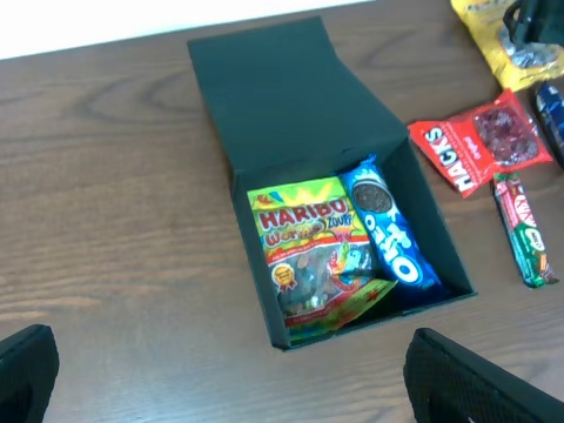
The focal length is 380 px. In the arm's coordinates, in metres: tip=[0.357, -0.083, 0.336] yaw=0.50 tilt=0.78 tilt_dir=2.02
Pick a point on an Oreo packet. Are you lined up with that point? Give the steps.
Oreo packet: at (407, 268)
Going straight down, the gripper lands at: (210, 340)
Gap right in the picture ≈ 0.211 m
Gap up in the picture ≈ 0.076 m
Picture right, in the arm's axes = (cos(yaw), sin(yaw)) = (cos(0.50), sin(0.50)) = (0.878, 0.479)
Picture up, in the arm's axes = (-sin(yaw), cos(yaw)) = (-0.479, 0.878)
Move = gap right × picture right + gap up × picture up = 0.211 × (0.878, 0.479) + 0.076 × (-0.479, 0.878) = (0.149, 0.168) m
Goal = tip + move = (0.357, -0.083) + (0.149, 0.168) = (0.506, 0.085) m
Distance to move = √(0.149² + 0.168²) = 0.225 m
Lined up (within 0.02 m)? 0.225 ≥ 0.02, so no
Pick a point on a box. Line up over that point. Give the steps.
Box: at (302, 122)
Going straight down, the gripper lands at: (210, 340)
Gap right in the picture ≈ 0.100 m
Gap up in the picture ≈ 0.239 m
Picture right, in the arm's axes = (cos(yaw), sin(yaw)) = (cos(0.50), sin(0.50)) = (0.878, 0.479)
Picture up, in the arm's axes = (-sin(yaw), cos(yaw)) = (-0.479, 0.878)
Move = gap right × picture right + gap up × picture up = 0.100 × (0.878, 0.479) + 0.239 × (-0.479, 0.878) = (-0.027, 0.258) m
Goal = tip + move = (0.357, -0.083) + (-0.027, 0.258) = (0.330, 0.175) m
Distance to move = √((-0.027)² + 0.258²) = 0.259 m
Already lined up (within 0.02 m)? 0.259 ≥ 0.02, so no
